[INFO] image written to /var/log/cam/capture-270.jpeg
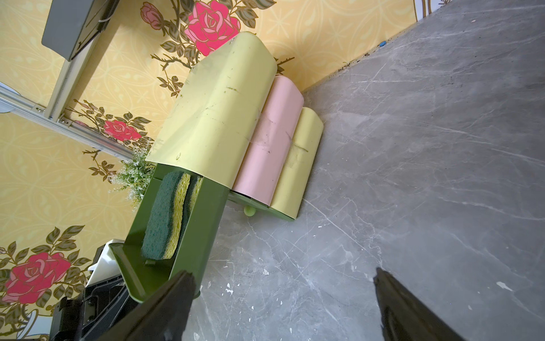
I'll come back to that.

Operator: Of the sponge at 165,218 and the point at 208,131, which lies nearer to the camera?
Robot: the point at 208,131
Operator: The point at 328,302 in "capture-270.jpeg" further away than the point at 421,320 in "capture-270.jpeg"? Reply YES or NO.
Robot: YES
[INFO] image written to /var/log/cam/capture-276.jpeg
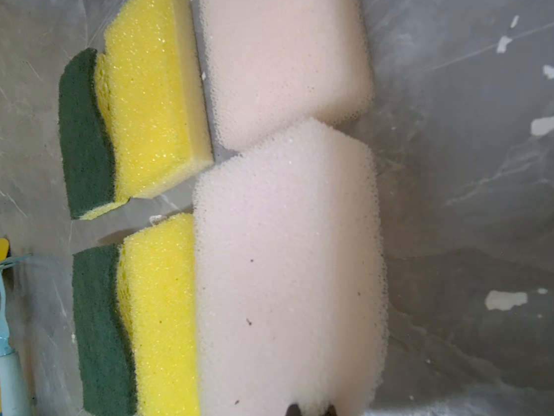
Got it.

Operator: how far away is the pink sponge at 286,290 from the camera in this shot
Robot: approximately 10.2cm
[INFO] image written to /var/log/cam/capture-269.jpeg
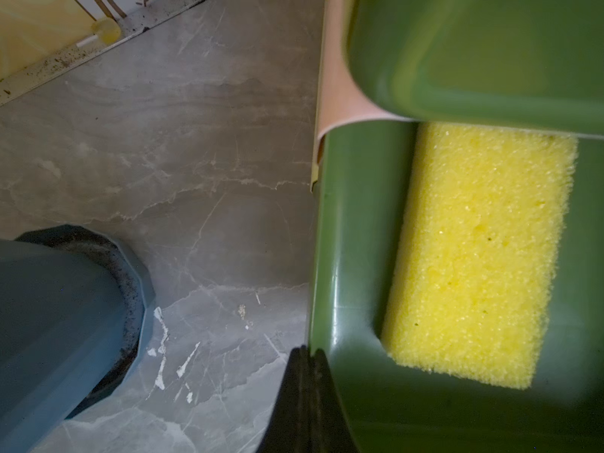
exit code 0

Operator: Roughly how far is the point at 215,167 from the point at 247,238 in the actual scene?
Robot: approximately 6.5cm
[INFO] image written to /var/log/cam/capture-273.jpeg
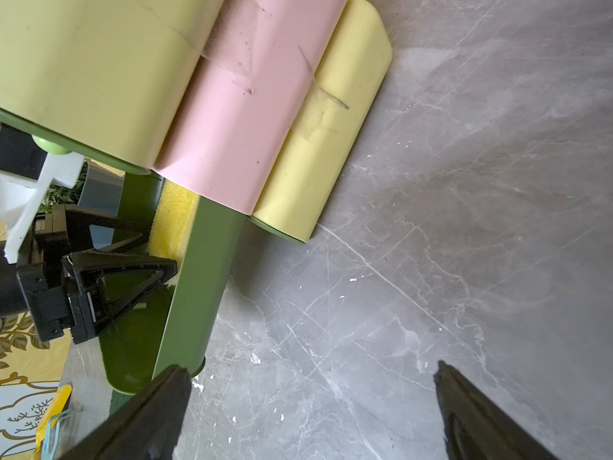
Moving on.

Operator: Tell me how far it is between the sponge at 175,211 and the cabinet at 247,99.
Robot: approximately 14.2cm
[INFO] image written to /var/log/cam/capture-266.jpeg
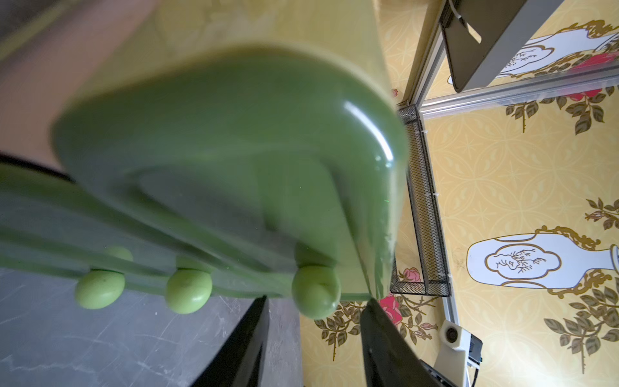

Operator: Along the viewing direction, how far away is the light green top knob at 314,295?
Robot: approximately 9.6cm
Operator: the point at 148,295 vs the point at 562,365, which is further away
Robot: the point at 562,365
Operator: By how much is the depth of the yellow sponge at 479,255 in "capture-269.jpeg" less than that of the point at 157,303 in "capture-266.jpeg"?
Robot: 9.8cm
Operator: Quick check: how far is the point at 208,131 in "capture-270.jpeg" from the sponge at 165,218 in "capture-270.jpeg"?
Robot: approximately 15.8cm
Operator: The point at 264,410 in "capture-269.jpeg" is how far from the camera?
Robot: approximately 21.0cm
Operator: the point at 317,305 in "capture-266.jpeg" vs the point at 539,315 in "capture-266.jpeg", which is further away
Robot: the point at 539,315 in "capture-266.jpeg"
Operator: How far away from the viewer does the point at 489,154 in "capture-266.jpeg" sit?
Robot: approximately 60.8cm
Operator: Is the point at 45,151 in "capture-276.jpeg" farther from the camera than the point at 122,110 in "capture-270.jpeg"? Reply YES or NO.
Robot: NO
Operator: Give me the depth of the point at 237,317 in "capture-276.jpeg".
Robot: approximately 11.6cm
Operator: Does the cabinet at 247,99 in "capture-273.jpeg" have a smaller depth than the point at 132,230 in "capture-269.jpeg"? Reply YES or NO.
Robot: YES
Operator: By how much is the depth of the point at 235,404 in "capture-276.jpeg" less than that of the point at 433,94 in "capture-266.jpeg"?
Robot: 50.2cm
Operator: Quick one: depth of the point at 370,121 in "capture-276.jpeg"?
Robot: approximately 14.1cm
